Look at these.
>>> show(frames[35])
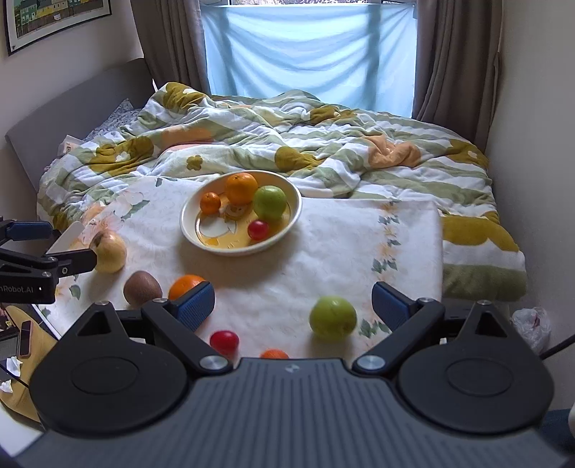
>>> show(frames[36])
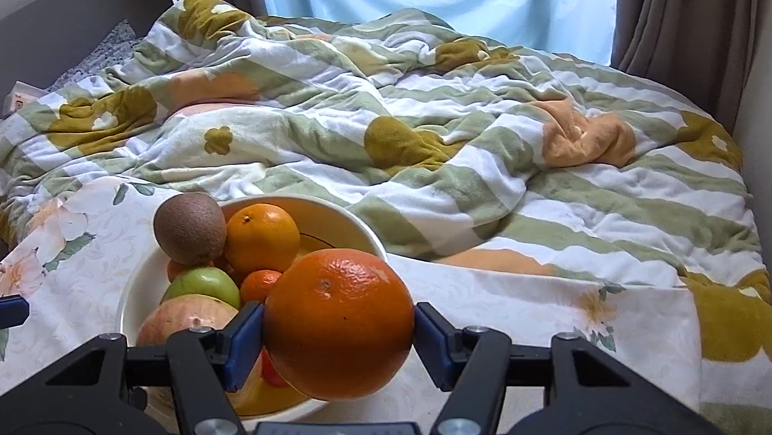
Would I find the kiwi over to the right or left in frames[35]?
Left.
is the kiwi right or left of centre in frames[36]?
Left.
